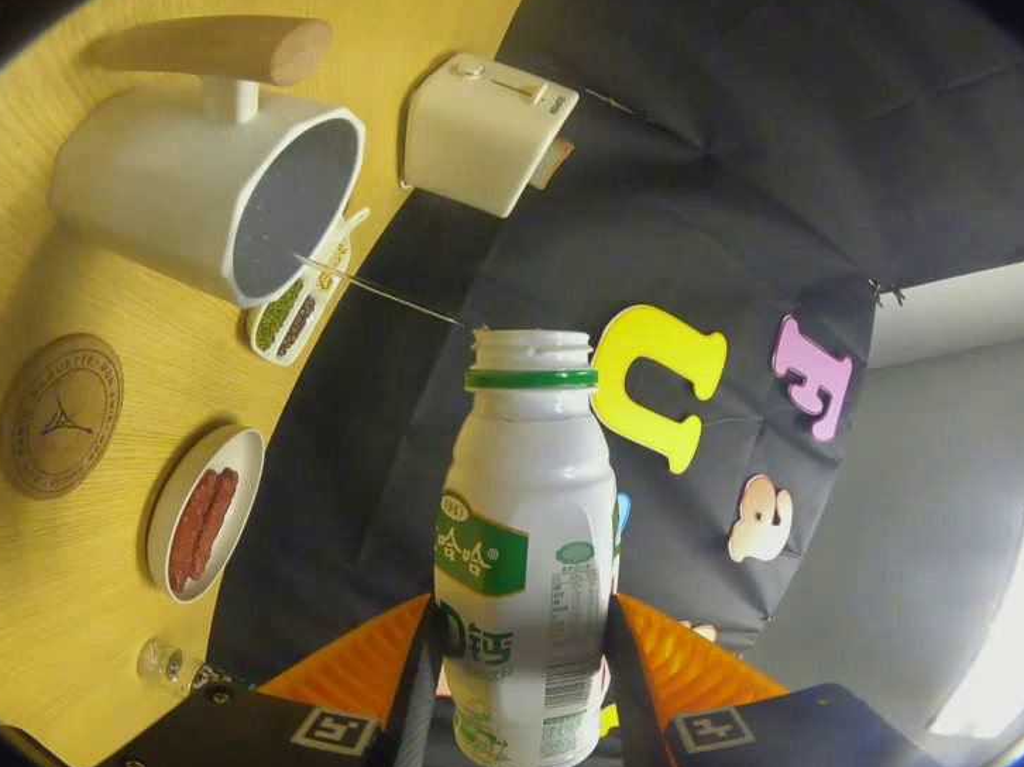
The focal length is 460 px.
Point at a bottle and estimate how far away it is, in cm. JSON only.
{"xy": [528, 512], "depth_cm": 10.8}
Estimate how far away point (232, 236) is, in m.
0.091
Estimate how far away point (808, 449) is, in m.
1.181
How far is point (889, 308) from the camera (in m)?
1.400
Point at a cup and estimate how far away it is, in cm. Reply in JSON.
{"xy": [209, 171], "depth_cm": 8.0}
